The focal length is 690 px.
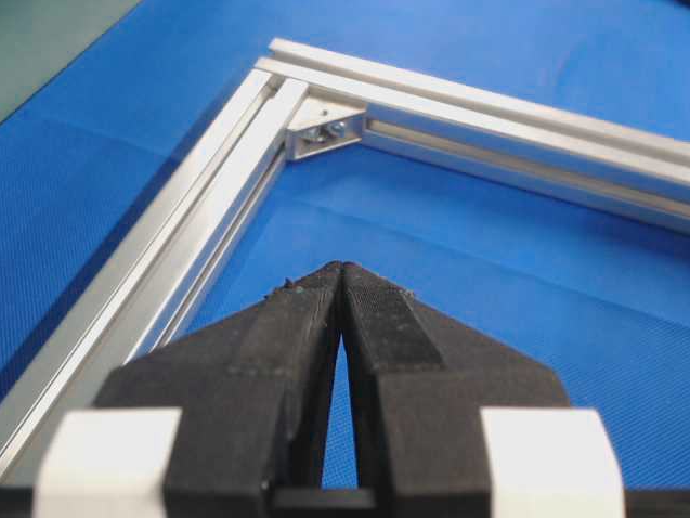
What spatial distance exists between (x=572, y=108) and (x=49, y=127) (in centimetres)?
26.6

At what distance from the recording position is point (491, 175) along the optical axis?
1.051 ft

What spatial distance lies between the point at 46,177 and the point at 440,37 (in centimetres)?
23.3

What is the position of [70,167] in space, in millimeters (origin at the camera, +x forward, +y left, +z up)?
(308, 124, 41)

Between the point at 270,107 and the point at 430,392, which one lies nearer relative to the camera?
the point at 430,392

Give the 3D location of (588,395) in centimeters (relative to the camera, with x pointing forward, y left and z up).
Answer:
(25.4, -8.9, -5.0)

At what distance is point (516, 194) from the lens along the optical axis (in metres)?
0.32

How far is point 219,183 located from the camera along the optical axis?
274 mm

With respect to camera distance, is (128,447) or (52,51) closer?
(128,447)

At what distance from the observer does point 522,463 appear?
65 mm

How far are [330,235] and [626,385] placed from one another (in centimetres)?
13.0

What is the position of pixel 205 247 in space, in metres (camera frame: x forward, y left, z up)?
(0.254, 0.052, 0.004)

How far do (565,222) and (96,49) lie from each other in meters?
0.26

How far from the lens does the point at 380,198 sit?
311 mm

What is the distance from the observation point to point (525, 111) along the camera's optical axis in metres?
0.32

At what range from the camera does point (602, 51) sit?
1.335 ft

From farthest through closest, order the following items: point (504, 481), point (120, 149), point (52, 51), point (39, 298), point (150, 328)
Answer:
point (52, 51) > point (120, 149) > point (39, 298) > point (150, 328) > point (504, 481)

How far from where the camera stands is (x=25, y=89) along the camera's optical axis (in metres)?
0.34

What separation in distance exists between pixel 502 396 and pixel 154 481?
0.119 ft

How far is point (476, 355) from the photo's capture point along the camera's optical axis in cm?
8.5

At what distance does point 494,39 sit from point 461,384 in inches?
14.46

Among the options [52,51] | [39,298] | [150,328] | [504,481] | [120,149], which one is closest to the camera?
[504,481]

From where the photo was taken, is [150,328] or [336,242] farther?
[336,242]
